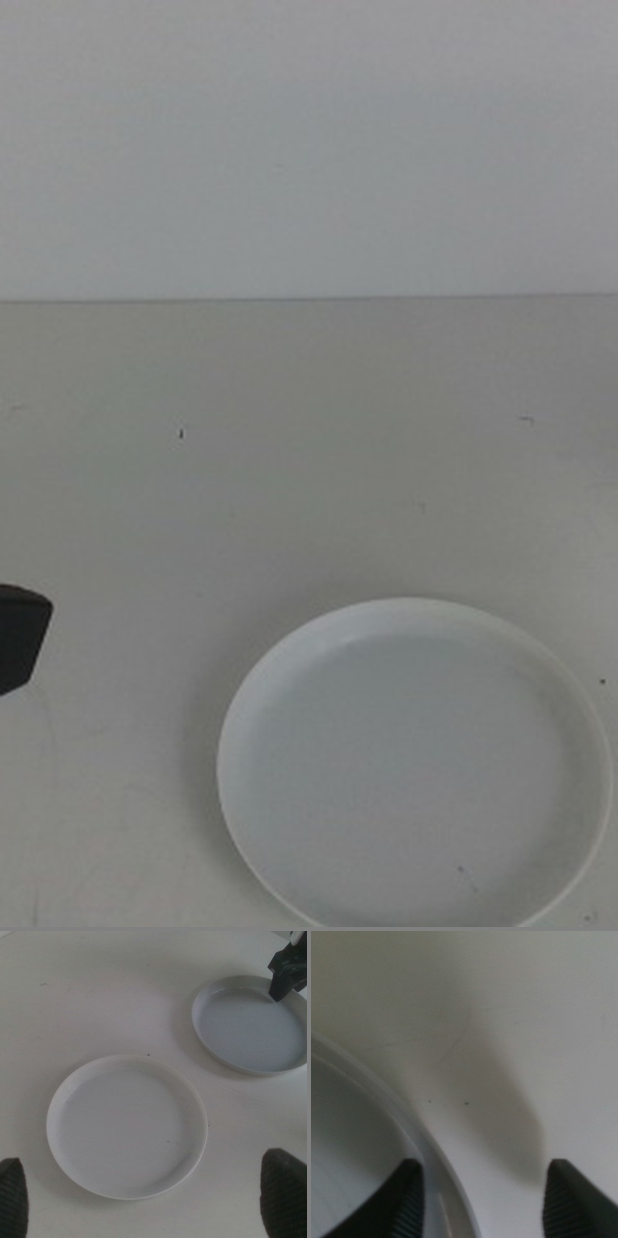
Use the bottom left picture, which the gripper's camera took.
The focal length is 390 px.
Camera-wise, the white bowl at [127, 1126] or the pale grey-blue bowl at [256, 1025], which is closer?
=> The white bowl.
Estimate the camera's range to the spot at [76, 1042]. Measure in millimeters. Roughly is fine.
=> 570 mm.
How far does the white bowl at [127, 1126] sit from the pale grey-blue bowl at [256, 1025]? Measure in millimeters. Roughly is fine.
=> 270 mm.
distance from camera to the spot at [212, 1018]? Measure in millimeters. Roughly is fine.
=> 608 mm.
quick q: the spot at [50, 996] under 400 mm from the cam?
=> No.
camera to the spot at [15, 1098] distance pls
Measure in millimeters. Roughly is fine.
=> 501 mm.
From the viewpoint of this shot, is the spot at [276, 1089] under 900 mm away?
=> Yes.
